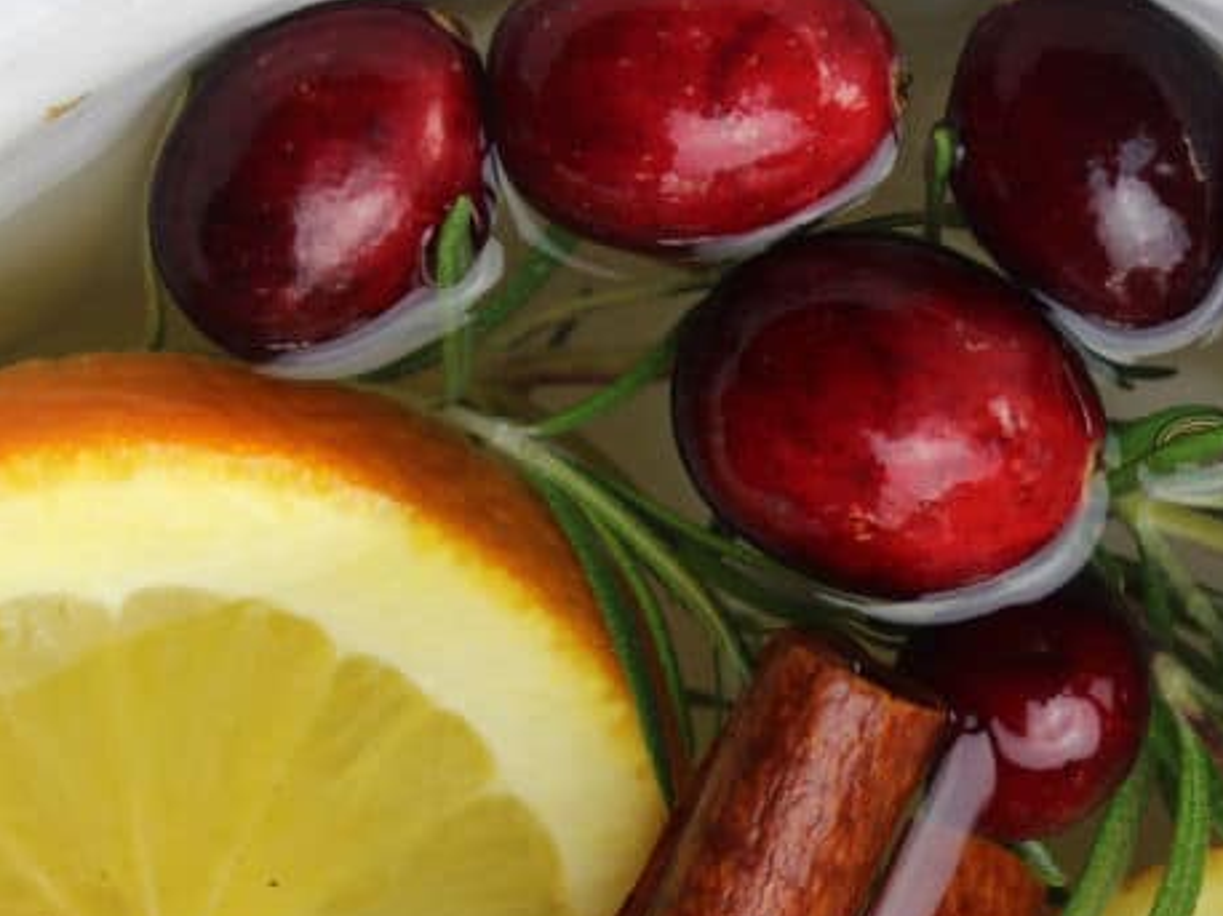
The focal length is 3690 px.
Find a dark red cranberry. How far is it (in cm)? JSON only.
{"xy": [885, 415], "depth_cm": 20.1}
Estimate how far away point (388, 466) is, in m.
0.208
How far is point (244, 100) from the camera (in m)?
0.203
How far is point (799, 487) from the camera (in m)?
0.203
